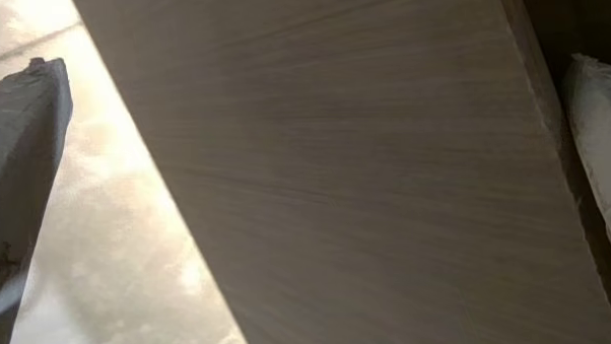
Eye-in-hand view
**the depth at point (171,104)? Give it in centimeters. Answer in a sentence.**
The picture puts point (171,104) at a depth of 26.7 centimeters.

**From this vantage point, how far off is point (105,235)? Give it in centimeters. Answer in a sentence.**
Point (105,235) is at a depth of 52.6 centimeters.

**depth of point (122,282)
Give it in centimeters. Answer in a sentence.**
The distance between the camera and point (122,282) comes out to 53.8 centimeters.

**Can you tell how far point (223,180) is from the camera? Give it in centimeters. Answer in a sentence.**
The distance between the camera and point (223,180) comes out to 26.6 centimeters.

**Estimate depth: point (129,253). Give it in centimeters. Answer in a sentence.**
The scene depth at point (129,253) is 53.8 centimeters.

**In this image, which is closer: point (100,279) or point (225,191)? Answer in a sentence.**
Between point (225,191) and point (100,279), the nearer to the camera turns out to be point (225,191).

